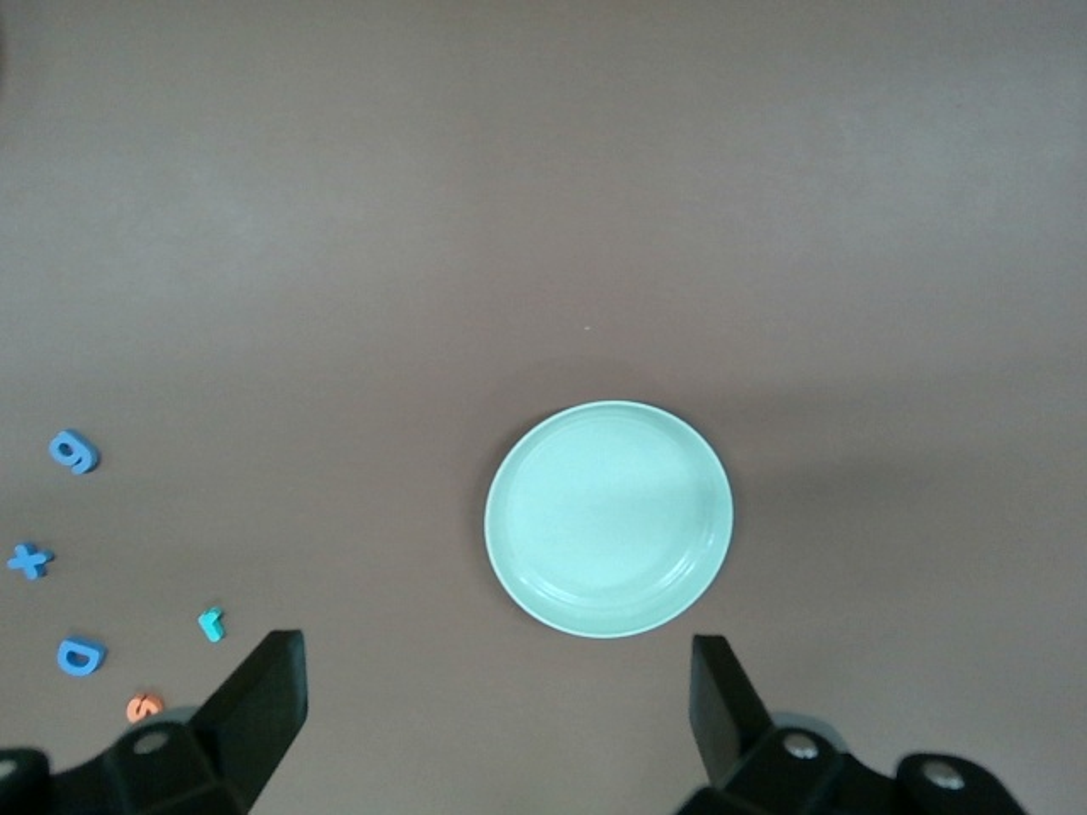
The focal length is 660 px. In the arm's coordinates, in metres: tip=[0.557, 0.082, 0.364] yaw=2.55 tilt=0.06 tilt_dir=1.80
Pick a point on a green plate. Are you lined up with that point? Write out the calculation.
Green plate: at (608, 518)
Going straight down, the gripper lands at: (510, 414)
Gap right in the image ~ 0.078 m
Gap up in the image ~ -0.090 m
Image right, in the arm's axes = (cos(yaw), sin(yaw)) = (cos(2.55), sin(2.55)) = (-0.830, 0.558)
Image up, in the arm's axes = (-sin(yaw), cos(yaw)) = (-0.558, -0.830)
Move = gap right * image right + gap up * image up = 0.078 * (-0.830, 0.558) + (-0.090) * (-0.558, -0.830) = (-0.015, 0.118) m
Target = tip + move = (0.557, 0.082) + (-0.015, 0.118) = (0.542, 0.200) m
Distance to move = sqrt((-0.015)**2 + 0.118**2) = 0.119 m
Lined up (within 0.02 m)? 0.119 >= 0.02, so no
